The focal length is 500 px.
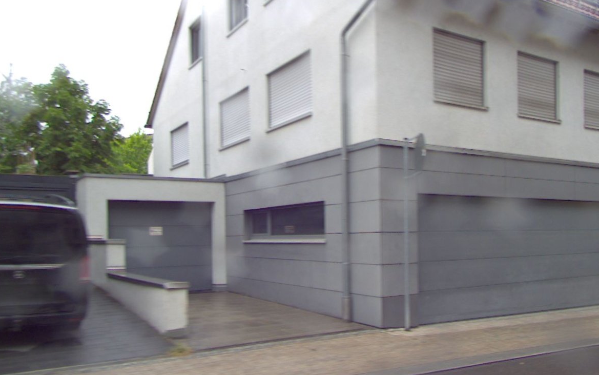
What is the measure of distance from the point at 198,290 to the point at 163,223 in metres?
1.84

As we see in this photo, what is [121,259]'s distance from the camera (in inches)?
397

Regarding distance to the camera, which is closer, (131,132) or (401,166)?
(401,166)

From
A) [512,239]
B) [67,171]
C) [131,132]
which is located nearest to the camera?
[512,239]

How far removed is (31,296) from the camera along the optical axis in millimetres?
6263

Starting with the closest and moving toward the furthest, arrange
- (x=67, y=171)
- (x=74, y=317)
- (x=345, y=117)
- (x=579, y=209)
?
(x=74, y=317)
(x=345, y=117)
(x=579, y=209)
(x=67, y=171)

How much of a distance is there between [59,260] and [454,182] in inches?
260

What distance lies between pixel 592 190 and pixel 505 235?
3124 mm

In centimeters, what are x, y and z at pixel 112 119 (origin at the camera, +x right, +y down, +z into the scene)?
(-707, -245, 1913)

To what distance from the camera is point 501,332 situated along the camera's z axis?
7968 mm

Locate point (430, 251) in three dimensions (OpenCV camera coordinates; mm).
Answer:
(2310, 1094, 8934)

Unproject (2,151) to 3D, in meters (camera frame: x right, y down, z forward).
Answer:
(-10.34, -1.22, 17.33)

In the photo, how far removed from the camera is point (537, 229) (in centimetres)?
1071

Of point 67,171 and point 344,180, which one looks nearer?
point 344,180

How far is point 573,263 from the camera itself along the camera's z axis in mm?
11410

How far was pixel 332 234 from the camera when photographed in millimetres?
9061

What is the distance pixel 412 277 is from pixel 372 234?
1055mm

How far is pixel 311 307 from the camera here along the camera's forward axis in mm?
9579

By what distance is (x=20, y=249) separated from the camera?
20.7 ft

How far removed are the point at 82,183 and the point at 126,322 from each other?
15.0ft

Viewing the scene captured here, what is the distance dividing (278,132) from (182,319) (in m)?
4.87

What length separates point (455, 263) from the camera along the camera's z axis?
366 inches

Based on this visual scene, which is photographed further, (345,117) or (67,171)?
(67,171)
